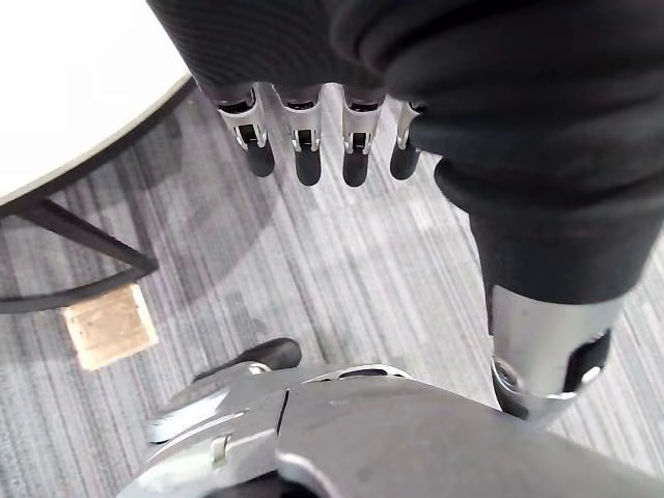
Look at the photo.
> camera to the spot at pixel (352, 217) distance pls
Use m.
0.661
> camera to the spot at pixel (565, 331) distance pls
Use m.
0.068
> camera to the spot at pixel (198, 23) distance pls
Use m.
0.071
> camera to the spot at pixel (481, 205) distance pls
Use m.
0.062
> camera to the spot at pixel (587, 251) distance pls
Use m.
0.057
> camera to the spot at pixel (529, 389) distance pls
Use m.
0.082
